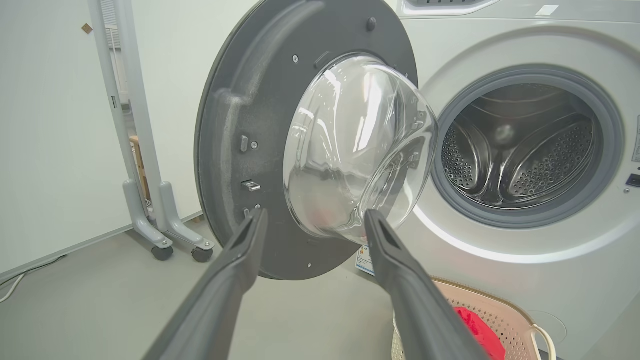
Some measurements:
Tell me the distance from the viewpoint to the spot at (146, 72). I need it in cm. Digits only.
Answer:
61.8
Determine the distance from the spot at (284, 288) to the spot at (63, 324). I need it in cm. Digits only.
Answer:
53.6
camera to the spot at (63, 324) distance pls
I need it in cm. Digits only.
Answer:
54.9
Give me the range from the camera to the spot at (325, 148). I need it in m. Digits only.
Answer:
0.268
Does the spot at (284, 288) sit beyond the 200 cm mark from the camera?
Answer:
No
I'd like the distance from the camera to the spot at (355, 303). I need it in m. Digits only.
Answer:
0.662
